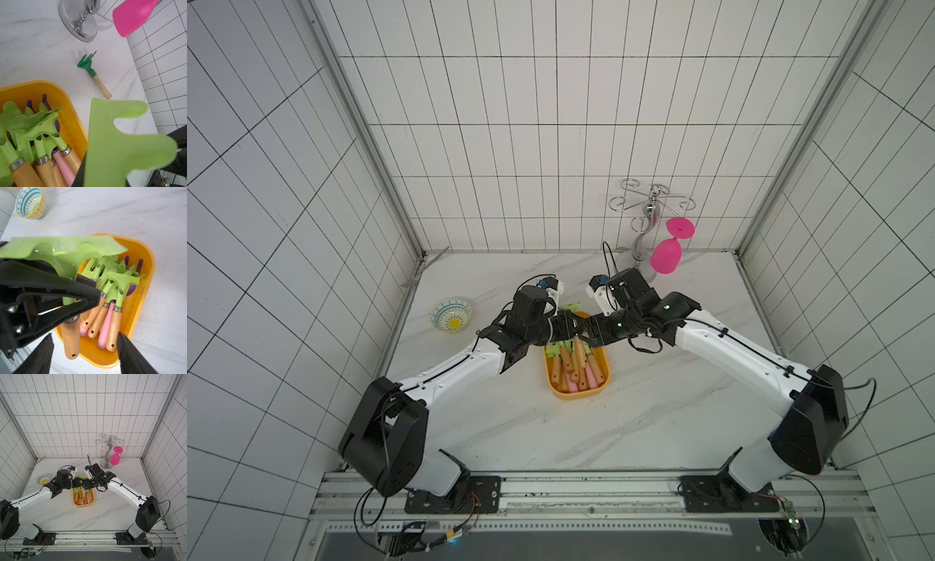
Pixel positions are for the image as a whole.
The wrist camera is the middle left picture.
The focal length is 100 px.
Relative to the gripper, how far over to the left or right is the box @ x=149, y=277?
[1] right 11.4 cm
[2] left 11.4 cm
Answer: 1
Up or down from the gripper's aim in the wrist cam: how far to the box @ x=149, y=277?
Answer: Up 0.6 cm
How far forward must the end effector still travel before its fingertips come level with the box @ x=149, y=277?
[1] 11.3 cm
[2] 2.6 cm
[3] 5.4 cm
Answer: 1
